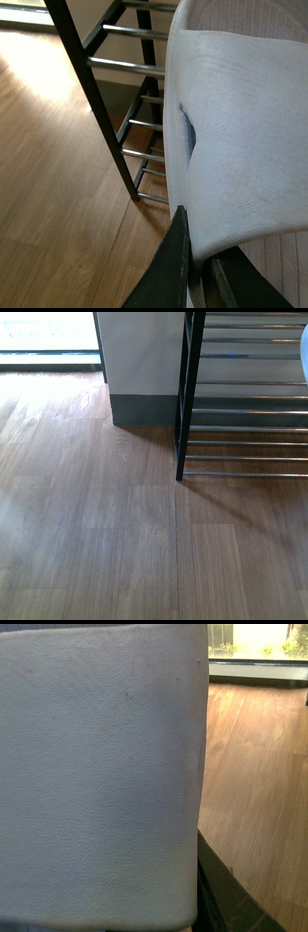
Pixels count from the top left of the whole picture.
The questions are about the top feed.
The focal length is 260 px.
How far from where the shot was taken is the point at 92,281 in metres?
0.529

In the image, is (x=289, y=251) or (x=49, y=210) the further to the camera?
(x=49, y=210)

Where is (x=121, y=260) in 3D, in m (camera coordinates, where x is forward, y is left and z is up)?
(0.544, 0.069, -0.227)

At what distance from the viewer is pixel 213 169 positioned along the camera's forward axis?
7.3cm

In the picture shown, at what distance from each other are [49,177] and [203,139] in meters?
0.668

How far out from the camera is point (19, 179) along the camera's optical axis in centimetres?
68.8

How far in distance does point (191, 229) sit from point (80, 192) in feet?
1.974

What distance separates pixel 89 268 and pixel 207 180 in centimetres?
54.6

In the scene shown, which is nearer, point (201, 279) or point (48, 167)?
point (201, 279)

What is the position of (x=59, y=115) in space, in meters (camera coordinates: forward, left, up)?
(0.816, 0.292, 0.120)

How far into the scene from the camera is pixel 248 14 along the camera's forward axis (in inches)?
5.82

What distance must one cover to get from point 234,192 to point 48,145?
752mm

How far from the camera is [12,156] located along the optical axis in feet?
2.420

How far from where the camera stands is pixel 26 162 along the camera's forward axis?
2.356 ft

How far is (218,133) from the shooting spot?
7.7cm

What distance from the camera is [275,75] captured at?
8.8 cm

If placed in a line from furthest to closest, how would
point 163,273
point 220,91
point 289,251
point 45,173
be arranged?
point 45,173, point 289,251, point 220,91, point 163,273

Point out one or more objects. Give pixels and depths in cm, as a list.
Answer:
- slide (269, 142): 7.2 cm
